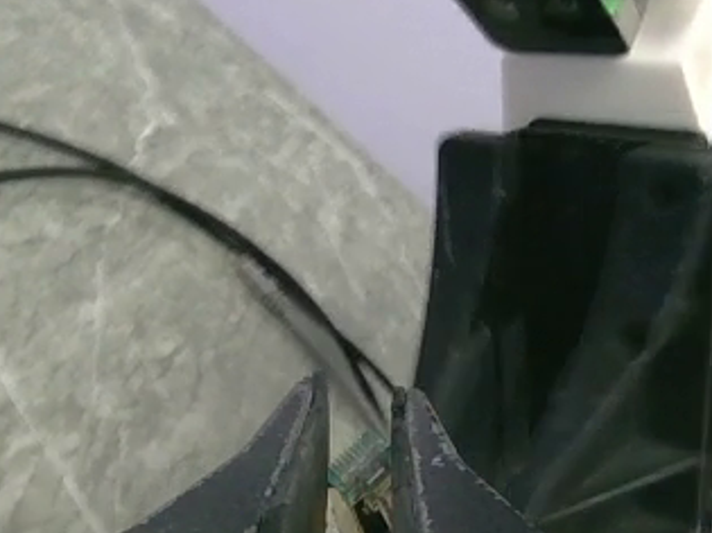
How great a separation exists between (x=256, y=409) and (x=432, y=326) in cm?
26.5

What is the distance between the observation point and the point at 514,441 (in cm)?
22.2

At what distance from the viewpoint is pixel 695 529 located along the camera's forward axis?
0.213 metres

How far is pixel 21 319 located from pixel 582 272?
0.297 m

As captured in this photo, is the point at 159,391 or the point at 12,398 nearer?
the point at 12,398

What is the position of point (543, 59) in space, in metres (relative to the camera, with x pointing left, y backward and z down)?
(-0.048, -0.224, -0.052)

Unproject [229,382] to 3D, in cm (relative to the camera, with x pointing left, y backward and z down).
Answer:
(6.7, -47.6, 6.3)

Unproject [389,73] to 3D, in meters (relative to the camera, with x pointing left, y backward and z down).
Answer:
(-0.030, -0.762, -0.164)

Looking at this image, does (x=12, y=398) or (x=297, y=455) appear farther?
(x=12, y=398)

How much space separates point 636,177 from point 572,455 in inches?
2.56

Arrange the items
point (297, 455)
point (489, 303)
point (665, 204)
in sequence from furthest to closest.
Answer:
point (489, 303) > point (665, 204) > point (297, 455)

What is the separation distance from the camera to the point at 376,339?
590 millimetres

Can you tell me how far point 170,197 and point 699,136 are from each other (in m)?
0.393

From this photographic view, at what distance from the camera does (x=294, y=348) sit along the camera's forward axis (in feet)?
1.740

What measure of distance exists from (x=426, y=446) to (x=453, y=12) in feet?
2.166

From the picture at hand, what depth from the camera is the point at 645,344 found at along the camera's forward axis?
0.647ft

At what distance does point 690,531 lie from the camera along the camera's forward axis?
21.2 cm

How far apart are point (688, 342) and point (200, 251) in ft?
1.251

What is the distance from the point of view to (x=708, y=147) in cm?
20.4

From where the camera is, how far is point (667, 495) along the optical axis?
0.210m

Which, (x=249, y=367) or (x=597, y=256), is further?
(x=249, y=367)

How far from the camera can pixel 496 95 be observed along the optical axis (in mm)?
742

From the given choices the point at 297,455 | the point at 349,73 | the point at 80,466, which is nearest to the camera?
the point at 297,455
